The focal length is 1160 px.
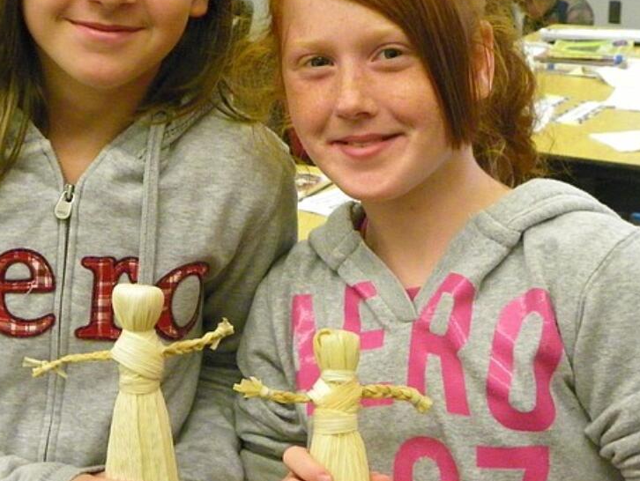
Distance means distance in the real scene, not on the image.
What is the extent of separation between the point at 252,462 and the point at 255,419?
43mm

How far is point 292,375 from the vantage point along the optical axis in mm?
1164

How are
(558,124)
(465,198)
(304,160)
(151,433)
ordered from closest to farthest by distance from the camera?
(151,433) → (465,198) → (304,160) → (558,124)

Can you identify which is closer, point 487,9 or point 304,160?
point 487,9

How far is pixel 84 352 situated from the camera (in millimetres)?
1139

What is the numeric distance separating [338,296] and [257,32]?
0.30m

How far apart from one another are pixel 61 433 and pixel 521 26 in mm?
701

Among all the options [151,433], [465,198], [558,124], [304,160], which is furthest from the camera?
[558,124]

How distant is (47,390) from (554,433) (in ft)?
1.60

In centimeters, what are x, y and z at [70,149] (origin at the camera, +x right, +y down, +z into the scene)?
(-26, -10, 120)

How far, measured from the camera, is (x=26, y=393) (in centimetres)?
114

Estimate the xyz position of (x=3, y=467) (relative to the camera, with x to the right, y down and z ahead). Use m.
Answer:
(-0.30, 0.21, 1.09)

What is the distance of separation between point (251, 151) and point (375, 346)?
252 millimetres

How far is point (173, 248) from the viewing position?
116cm

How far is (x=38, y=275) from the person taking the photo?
44.6 inches

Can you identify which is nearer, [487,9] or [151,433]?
[151,433]

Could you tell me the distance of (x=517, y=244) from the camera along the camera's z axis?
1101 millimetres

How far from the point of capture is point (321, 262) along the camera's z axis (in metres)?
1.19

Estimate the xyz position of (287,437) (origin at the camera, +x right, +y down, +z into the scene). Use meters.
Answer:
(-0.03, 0.20, 1.18)

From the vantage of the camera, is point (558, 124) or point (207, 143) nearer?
point (207, 143)

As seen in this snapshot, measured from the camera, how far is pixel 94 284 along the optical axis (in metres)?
1.14

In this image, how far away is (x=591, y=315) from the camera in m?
1.04

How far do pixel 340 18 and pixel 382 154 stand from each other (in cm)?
13
